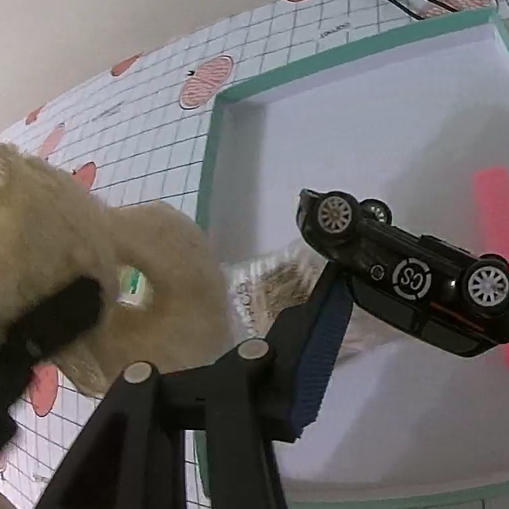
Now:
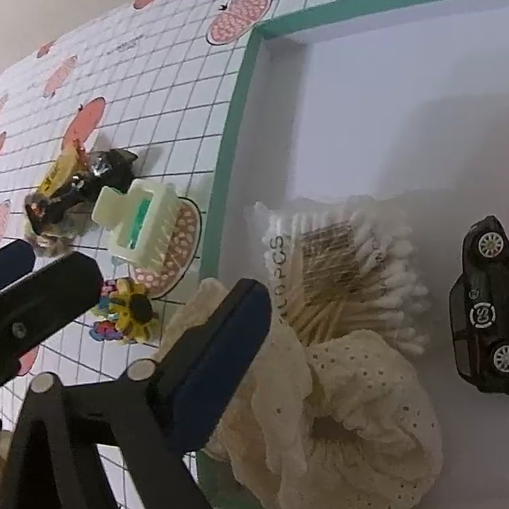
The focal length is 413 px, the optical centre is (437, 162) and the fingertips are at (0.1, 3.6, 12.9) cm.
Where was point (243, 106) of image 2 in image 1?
[214, 165]
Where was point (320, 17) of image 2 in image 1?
[274, 80]
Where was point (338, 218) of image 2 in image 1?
[285, 257]
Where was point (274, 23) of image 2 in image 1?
[235, 89]
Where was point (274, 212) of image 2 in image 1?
[238, 264]
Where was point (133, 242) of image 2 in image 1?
[134, 288]
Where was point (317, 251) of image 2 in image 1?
[274, 287]
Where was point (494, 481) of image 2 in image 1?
[440, 464]
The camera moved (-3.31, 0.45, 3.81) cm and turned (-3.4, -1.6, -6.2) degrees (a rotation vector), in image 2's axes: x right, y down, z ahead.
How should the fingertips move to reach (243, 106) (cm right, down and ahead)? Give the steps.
Same point in image 1: (214, 165)
Lens distortion: too large to triangulate
Estimated depth ≈ 23.1 cm
Right of the camera ≈ -11.8 cm
Down from the camera ≈ -3.4 cm
Offset = (right, down, depth) − fingertips = (-11.8, -3.4, 23.1) − (0.1, 3.6, 12.9) = (-11.9, -7.0, 10.2) cm
Between the fingers? no
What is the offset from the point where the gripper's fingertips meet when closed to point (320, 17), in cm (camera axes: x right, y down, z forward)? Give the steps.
Same point in image 1: (274, 80)
Lens distortion: too large to triangulate
Estimated depth ≈ 26.1 cm
Right of the camera ≈ -7.9 cm
Down from the camera ≈ -9.8 cm
Offset = (right, down, depth) − fingertips = (-7.9, -9.8, 26.1) − (0.1, 3.6, 12.9) = (-8.0, -13.4, 13.2) cm
Between the fingers? no
